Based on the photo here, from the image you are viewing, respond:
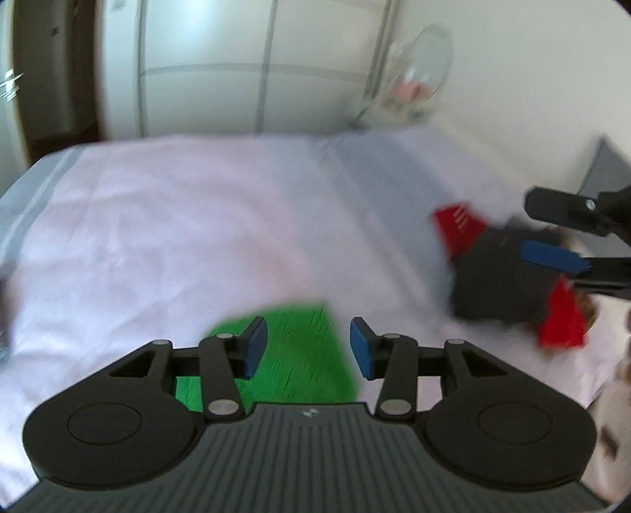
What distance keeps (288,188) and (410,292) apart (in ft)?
1.704

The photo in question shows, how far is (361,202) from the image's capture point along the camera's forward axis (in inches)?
38.77

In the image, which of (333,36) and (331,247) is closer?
(331,247)

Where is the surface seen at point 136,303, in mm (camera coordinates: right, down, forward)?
(-397, 88, 568)

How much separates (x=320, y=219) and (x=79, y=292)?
701mm

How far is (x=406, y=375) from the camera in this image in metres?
0.079

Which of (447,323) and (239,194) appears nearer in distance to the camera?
(447,323)

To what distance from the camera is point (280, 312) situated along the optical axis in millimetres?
614

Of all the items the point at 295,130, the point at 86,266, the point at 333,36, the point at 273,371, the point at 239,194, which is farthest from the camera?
the point at 295,130

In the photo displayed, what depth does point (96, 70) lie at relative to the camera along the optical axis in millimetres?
1126

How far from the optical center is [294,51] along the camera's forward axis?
147.8 centimetres

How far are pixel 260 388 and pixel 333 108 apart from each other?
183.4 cm

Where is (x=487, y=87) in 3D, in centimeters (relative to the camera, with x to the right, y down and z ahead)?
(86.7, -89.3, 113.6)

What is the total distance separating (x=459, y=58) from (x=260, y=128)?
4.332 feet

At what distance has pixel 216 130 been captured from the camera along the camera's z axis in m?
1.716

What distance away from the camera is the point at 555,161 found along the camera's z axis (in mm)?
892

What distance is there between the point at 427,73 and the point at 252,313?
1.774 m

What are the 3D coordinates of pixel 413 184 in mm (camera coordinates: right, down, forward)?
(342, -278, 993)

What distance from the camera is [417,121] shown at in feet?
5.066

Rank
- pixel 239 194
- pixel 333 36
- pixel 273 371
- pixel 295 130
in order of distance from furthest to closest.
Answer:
pixel 295 130, pixel 333 36, pixel 239 194, pixel 273 371

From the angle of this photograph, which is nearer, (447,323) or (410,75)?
(447,323)

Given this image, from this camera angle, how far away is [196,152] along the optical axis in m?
1.053

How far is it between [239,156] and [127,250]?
606mm
